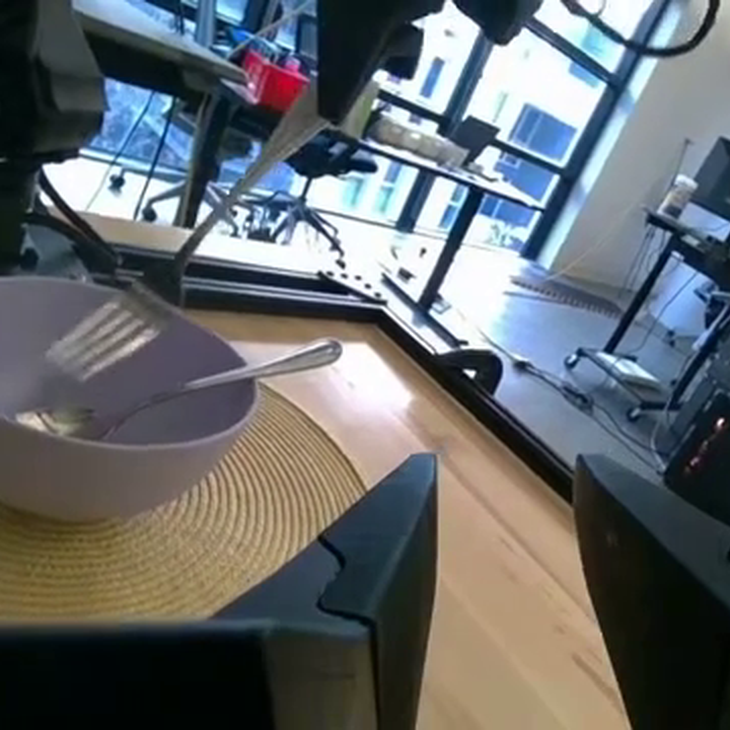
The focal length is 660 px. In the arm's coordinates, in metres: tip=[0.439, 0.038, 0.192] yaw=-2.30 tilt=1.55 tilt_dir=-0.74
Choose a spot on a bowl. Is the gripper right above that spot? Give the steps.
Bowl: at (78, 394)
Going straight down, the gripper lands: below the image
Gap right in the image ≈ -0.172 m
Gap up in the image ≈ 0.237 m
Image right, in the arm's axes = (cos(yaw), sin(yaw)) = (cos(-2.30), sin(-2.30)) = (-0.666, -0.746)
Image up, in the arm's axes = (-sin(yaw), cos(yaw)) = (0.746, -0.666)
Move = gap right × image right + gap up × image up = -0.172 × (-0.666, -0.746) + 0.237 × (0.746, -0.666) = (0.291, -0.030) m
Goal = tip + move = (0.439, 0.038) + (0.291, -0.030) = (0.730, 0.008) m
Length of the move = √(0.291² + (-0.030)²) = 0.293 m
Lined up (within 0.02 m)? 0.293 ≥ 0.02, so no
